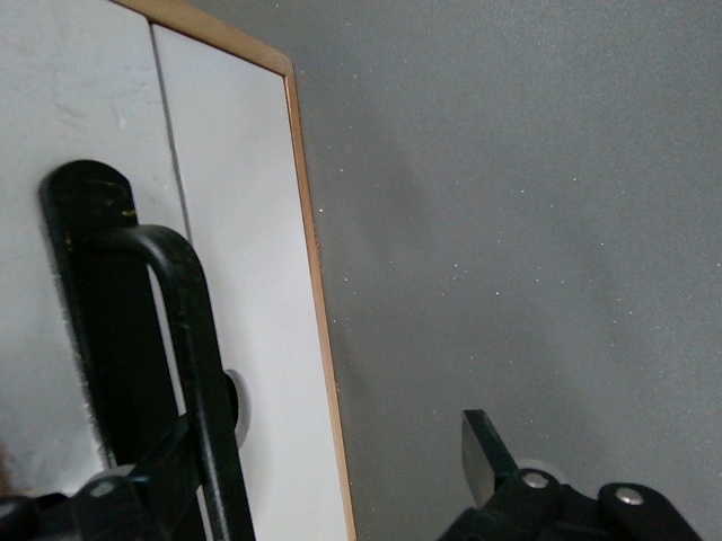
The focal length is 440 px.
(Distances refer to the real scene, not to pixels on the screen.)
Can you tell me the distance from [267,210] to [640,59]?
202 millimetres

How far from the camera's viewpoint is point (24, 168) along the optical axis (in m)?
0.117

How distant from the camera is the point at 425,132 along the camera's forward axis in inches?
9.94

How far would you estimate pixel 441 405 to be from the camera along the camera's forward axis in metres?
0.287

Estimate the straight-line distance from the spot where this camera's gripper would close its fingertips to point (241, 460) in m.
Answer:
0.062

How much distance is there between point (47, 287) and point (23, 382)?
26 millimetres

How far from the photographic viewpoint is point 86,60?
0.442 feet

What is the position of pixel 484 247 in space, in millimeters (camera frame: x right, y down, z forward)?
(70, -16, 256)

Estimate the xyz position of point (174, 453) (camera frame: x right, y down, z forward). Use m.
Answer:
(-0.055, 0.051, 0.125)

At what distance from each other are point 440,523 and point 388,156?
25.4cm

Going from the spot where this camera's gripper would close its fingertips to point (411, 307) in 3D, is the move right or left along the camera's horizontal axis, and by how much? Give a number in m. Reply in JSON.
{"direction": "right", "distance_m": 0.040}

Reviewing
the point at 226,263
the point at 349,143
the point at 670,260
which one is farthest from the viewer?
the point at 349,143

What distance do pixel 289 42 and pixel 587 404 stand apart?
282mm

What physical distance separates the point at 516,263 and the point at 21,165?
0.227m

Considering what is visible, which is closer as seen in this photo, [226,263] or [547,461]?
[226,263]

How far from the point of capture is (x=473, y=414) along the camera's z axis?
0.143 m

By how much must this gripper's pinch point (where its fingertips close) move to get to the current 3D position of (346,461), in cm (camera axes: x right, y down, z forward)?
(-0.3, 7.4, 15.5)

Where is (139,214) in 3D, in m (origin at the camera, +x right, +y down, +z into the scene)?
(-0.079, -0.021, 0.152)

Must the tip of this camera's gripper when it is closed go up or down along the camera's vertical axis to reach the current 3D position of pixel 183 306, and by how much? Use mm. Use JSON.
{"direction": "up", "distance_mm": 53}

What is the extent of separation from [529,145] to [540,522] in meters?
0.198

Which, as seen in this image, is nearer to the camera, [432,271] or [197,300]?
[197,300]

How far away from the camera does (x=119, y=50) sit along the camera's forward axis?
0.146 meters

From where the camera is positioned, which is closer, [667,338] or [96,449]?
[96,449]

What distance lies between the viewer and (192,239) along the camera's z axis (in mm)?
175

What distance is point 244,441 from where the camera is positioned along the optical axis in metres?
0.201

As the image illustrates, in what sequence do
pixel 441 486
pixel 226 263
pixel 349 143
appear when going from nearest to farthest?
pixel 226 263 → pixel 349 143 → pixel 441 486

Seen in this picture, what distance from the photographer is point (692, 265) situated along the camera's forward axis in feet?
0.738
